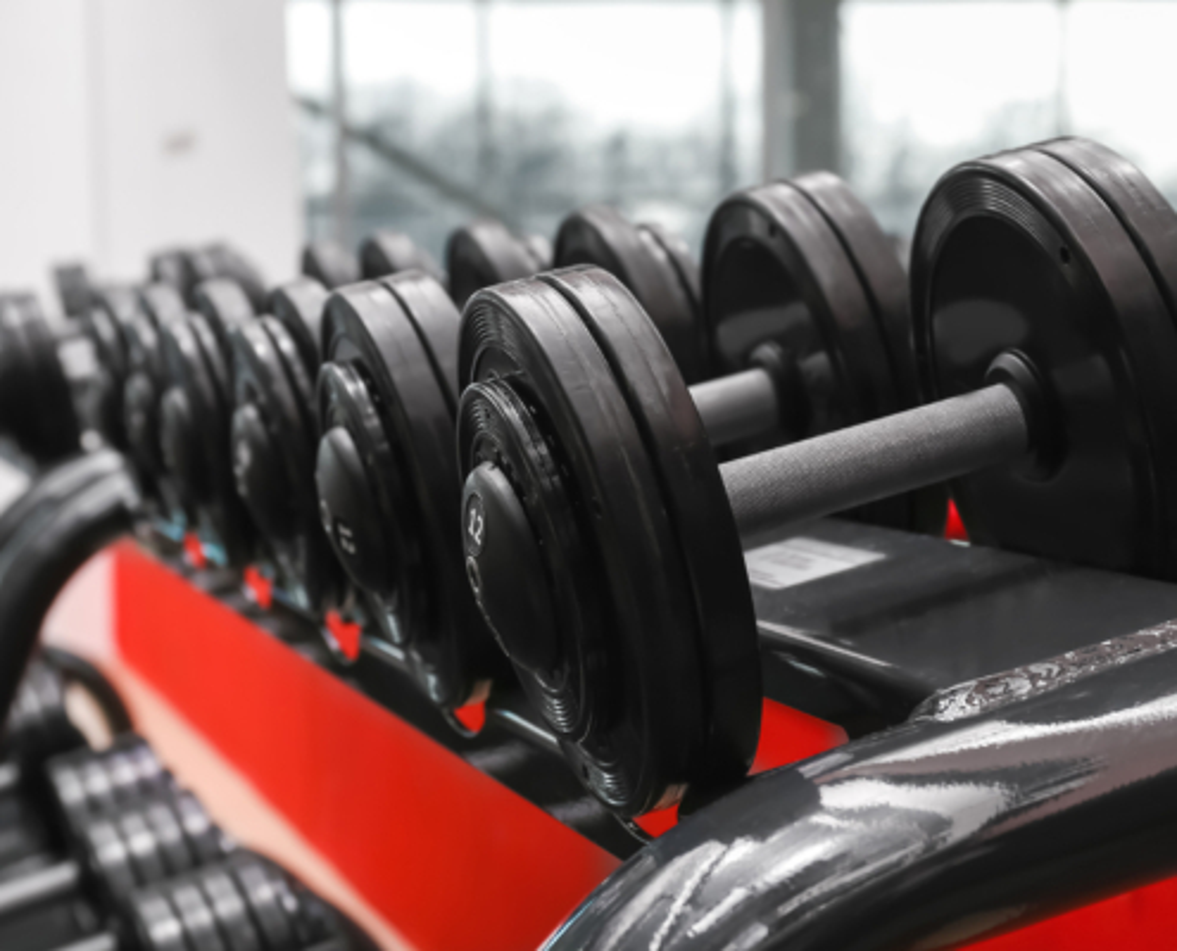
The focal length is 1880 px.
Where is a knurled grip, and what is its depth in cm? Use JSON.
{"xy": [876, 460], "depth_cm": 77.5}
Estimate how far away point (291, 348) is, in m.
1.01
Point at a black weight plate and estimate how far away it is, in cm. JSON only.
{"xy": [617, 538], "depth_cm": 68.2}
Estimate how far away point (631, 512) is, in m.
0.68
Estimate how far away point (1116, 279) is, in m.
0.75
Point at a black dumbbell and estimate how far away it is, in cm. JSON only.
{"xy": [419, 414], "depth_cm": 84.3}
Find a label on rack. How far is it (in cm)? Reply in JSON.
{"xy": [802, 562], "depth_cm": 86.7}
